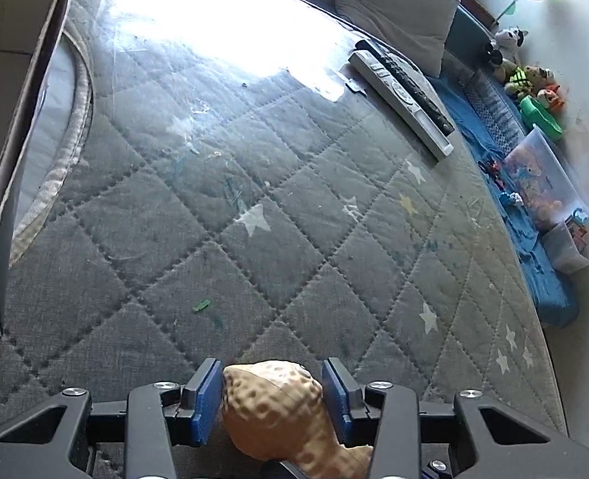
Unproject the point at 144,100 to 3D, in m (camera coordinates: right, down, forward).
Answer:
(-0.091, -0.087, 0.233)

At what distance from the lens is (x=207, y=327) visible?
182 millimetres

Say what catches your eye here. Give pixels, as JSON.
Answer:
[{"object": "cardboard box", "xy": [37, 45]}]

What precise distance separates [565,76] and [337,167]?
2.16 m

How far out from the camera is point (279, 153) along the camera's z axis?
0.28 meters

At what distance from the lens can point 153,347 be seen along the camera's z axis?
16.2 cm

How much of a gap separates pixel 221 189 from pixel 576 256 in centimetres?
171.5

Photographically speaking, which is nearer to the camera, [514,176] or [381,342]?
[381,342]

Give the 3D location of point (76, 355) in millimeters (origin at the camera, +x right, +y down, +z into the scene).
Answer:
(-86, 45, 142)

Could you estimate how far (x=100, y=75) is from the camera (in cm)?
22.3

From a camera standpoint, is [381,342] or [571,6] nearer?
[381,342]

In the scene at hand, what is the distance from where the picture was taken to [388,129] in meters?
0.41

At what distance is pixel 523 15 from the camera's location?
6.383 ft

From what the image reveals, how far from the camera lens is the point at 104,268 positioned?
16.7 cm

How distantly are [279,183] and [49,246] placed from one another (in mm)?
148

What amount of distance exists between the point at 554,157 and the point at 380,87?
146.3cm

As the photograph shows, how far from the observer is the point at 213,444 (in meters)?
0.15

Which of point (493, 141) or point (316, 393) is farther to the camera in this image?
point (493, 141)
